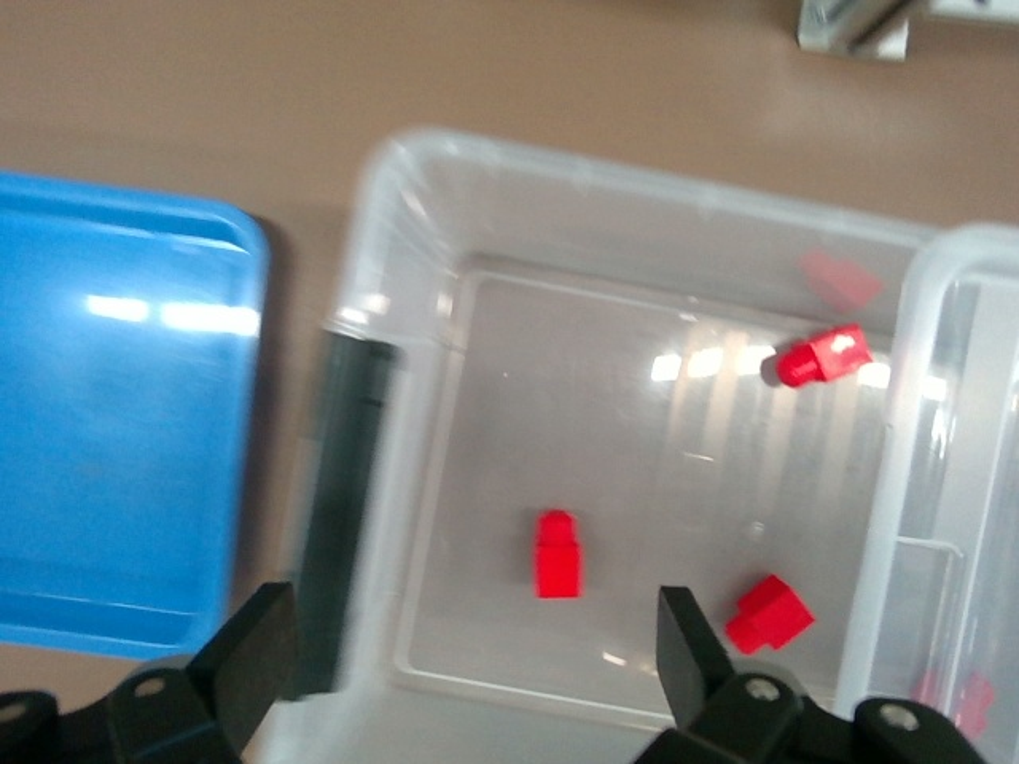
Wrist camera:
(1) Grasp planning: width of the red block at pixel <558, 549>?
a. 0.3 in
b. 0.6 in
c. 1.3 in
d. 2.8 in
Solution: c.
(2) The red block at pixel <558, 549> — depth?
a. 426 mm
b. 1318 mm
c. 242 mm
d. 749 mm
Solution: a.
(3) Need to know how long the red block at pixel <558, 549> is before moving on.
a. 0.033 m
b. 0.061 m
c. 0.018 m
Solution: b.
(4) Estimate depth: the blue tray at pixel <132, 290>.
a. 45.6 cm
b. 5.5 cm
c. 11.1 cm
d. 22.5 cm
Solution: a.
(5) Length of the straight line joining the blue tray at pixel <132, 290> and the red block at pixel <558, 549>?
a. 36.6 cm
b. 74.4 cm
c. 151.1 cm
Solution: a.
